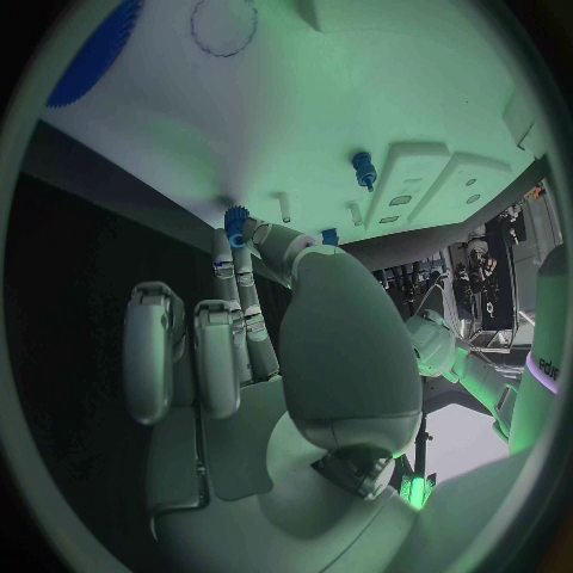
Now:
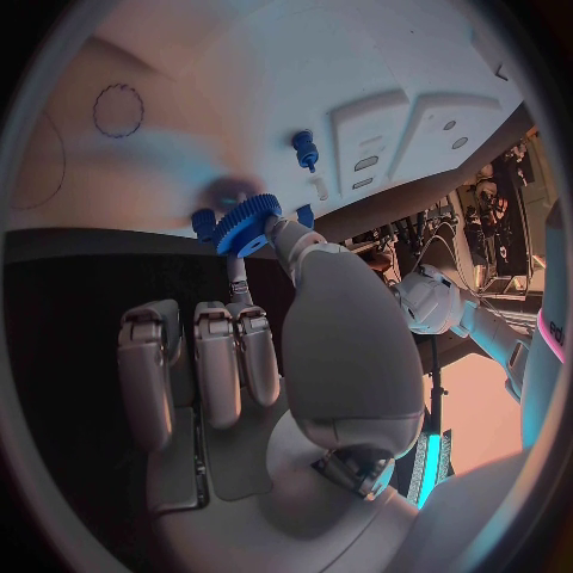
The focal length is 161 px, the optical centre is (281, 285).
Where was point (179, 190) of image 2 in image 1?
[233, 159]
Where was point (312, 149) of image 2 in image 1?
[372, 170]
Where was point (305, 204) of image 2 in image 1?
[331, 227]
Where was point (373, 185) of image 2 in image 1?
[395, 224]
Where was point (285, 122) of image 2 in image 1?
[358, 137]
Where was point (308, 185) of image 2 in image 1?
[343, 208]
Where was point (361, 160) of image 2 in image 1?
[398, 196]
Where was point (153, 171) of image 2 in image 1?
[220, 119]
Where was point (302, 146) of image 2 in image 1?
[363, 165]
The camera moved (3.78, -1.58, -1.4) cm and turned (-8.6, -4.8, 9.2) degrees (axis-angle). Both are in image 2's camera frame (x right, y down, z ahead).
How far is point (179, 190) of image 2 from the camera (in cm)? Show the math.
Same point in image 1: (233, 159)
Lens distortion: too large to triangulate
Depth by eye ≈ 9.2 cm
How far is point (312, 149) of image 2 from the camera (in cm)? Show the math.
Same point in image 1: (372, 170)
Lens distortion: too large to triangulate
Depth by eye ≈ 8.6 cm
